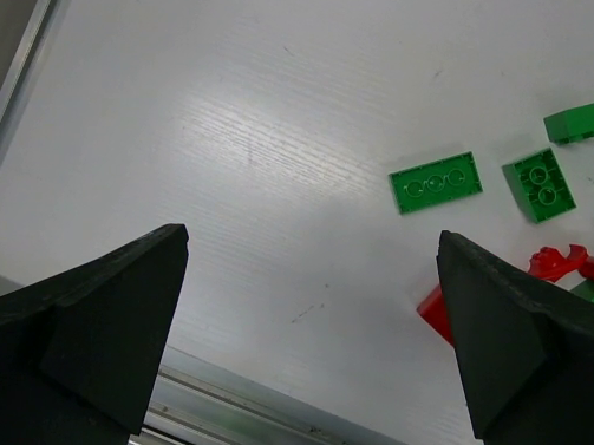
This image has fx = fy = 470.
Please check if the green brick seen at (542, 194)'s width goes beyond 2.3 cm. Answer yes or no. yes
Find the distance between the green brick seen at (542, 194) and the small green lego seen at (581, 123). Tell me briefly. Close to 5.6 cm.
Could you estimate how far the green brick seen at (542, 194) is from the camera? Answer in a sentence. It's roughly 33.9 cm from the lens.
